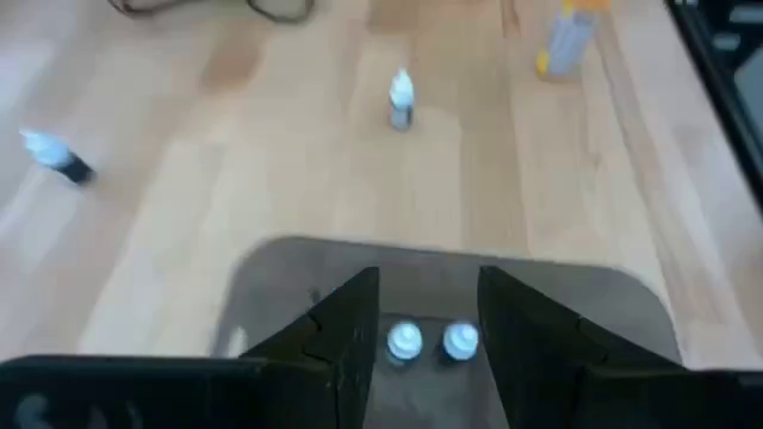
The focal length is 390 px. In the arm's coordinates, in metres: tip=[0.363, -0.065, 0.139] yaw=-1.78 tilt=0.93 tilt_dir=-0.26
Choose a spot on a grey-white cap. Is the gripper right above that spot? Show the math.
Grey-white cap: pixel (461, 334)
Spot straight below the gripper: (386, 381)
Error right in the picture ≈ 0.039 m
Error up in the picture ≈ 0.019 m
Picture right, in the arm's axes = (cos(yaw), sin(yaw)) = (cos(-1.78), sin(-1.78)) = (-0.208, -0.978)
Picture up, in the arm's axes = (-sin(yaw), cos(yaw)) = (0.978, -0.208)
Move = error right * picture right + error up * picture up = 0.039 * (-0.208, -0.978) + 0.019 * (0.978, -0.208) = (0.010, -0.042) m
Target = tip + move = (0.363, -0.065) + (0.010, -0.042) = (0.373, -0.107) m
Distance to move = sqrt(0.010^2 + (-0.042)^2) = 0.043 m
Lined up (within 0.02 m)? 0.043 >= 0.02, so no
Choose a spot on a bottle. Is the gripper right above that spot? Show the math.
Bottle: pixel (51, 154)
Spot straight below the gripper: (386, 381)
Error right in the picture ≈ -0.232 m
Error up in the picture ≈ 0.136 m
Picture right, in the arm's axes = (cos(yaw), sin(yaw)) = (cos(-1.78), sin(-1.78)) = (-0.208, -0.978)
Picture up, in the arm's axes = (-sin(yaw), cos(yaw)) = (0.978, -0.208)
Move = error right * picture right + error up * picture up = -0.232 * (-0.208, -0.978) + 0.136 * (0.978, -0.208) = (0.181, 0.199) m
Target = tip + move = (0.363, -0.065) + (0.181, 0.199) = (0.544, 0.134) m
Distance to move = sqrt(0.181^2 + 0.199^2) = 0.269 m
Lined up (within 0.02 m)? 0.269 >= 0.02, so no
